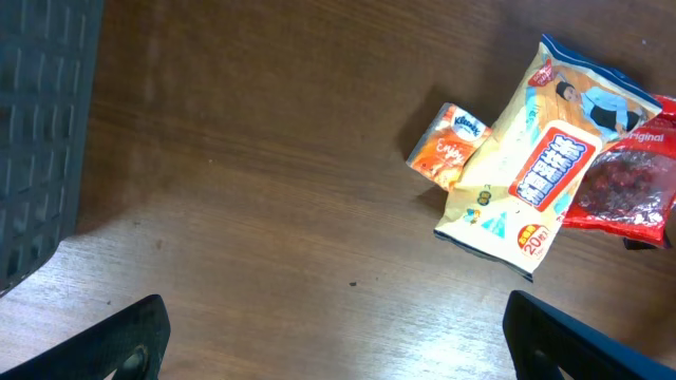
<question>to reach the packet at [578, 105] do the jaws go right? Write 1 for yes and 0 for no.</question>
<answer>1</answer>
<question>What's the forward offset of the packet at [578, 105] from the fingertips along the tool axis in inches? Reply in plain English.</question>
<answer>The packet at [578, 105] lies ahead of the gripper tips, along the gripper axis, by 9.7 inches.</answer>
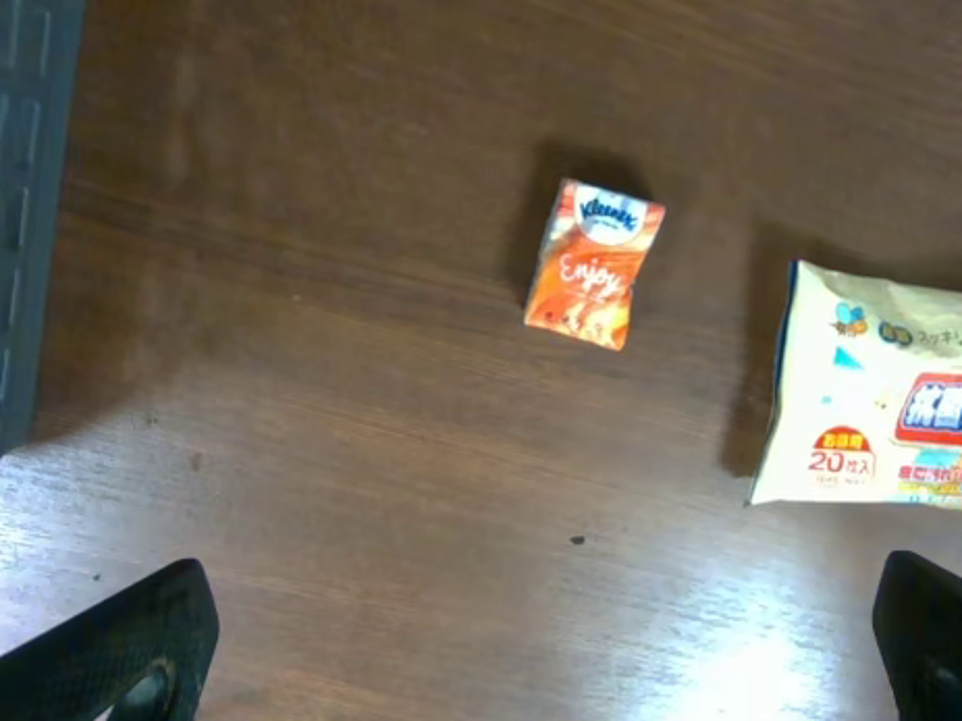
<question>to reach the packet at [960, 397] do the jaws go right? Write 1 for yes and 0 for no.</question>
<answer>1</answer>
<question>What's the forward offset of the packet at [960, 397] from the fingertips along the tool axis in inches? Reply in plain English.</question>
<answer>The packet at [960, 397] lies ahead of the gripper tips, along the gripper axis, by 9.2 inches.</answer>
